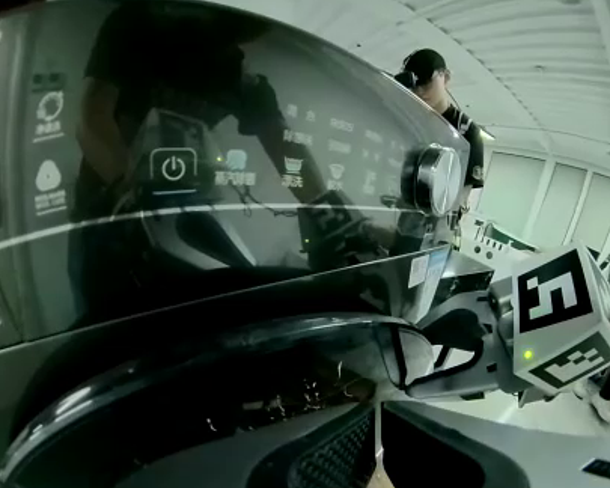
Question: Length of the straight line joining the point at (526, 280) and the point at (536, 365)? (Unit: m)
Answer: ~0.068 m

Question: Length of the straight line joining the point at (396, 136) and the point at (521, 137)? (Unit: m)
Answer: ~5.678 m

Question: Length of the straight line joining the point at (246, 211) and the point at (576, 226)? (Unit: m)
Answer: ~5.512 m

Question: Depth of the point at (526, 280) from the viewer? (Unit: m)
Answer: 0.117 m, roughly.

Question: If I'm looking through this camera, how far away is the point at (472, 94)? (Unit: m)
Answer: 2.871 m or so.

